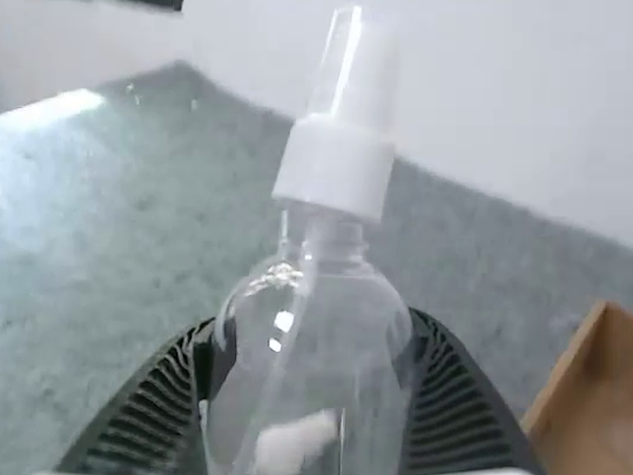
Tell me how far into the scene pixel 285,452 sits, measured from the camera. 10.9 centimetres or so.
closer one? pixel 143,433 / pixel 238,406 Pixel 143,433.
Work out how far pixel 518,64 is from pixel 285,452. It comes to 48.5 centimetres.
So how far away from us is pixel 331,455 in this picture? I'd estimate 10.8 centimetres.
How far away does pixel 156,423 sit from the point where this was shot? That's 9.0 centimetres.
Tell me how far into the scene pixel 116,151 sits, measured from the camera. Around 54.5 centimetres.
